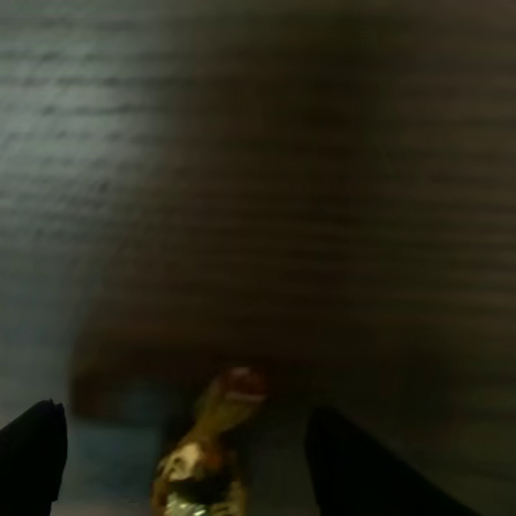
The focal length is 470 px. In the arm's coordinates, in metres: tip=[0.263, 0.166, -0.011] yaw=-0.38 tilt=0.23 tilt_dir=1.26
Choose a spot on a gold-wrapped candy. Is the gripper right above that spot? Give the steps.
Gold-wrapped candy: at (199, 489)
Where the gripper would land: (193, 406)
Offset right in the image ≈ 0.002 m
Offset up in the image ≈ -0.013 m
Image right, in the arm's axes = (cos(yaw), sin(yaw)) = (cos(-0.38), sin(-0.38)) = (0.929, -0.371)
Image up, in the arm's axes = (-sin(yaw), cos(yaw)) = (0.371, 0.929)
Move = offset right × image right + offset up × image up = 0.002 × (0.929, -0.371) + (-0.013) × (0.371, 0.929) = (-0.003, -0.013) m
New position = tip + move = (0.263, 0.166) + (-0.003, -0.013) = (0.260, 0.153) m
Length of the move = √((-0.003)² + (-0.013)²) = 0.013 m
Lined up (within 0.02 m)? 0.013 < 0.02, so yes
